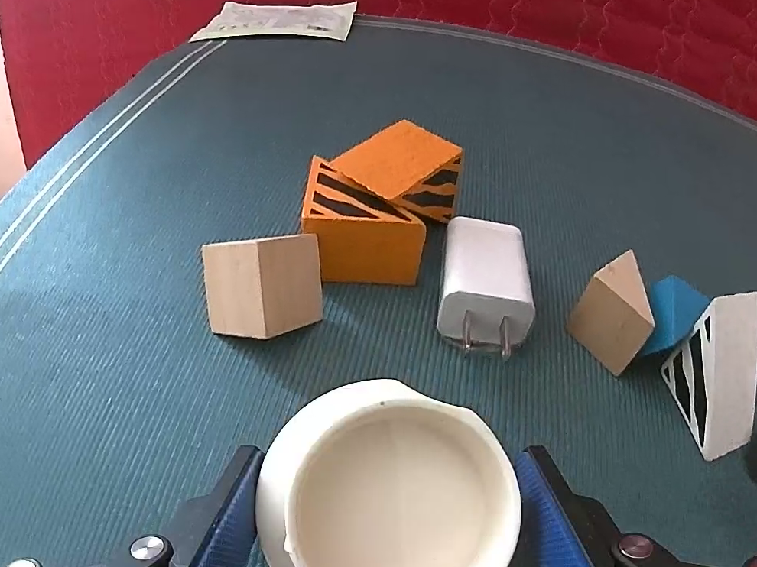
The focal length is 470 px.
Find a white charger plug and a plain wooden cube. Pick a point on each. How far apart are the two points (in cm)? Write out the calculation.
White charger plug: pixel (485, 283), depth ≈ 14.9 cm
Plain wooden cube: pixel (261, 286), depth ≈ 13.7 cm
Gap across the image ≈ 6.9 cm
Depth gap = 14.9 - 13.7 = 1.2 cm
Total distance = √(gap across the image² + depth gap²) = √(6.9² + 1.2²) = 7.0 cm
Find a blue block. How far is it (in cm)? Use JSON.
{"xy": [677, 313], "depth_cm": 14.2}
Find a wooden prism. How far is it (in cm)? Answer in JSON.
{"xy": [612, 313], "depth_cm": 14.9}
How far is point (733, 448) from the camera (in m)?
0.14
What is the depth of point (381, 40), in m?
0.36
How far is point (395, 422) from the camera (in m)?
0.10
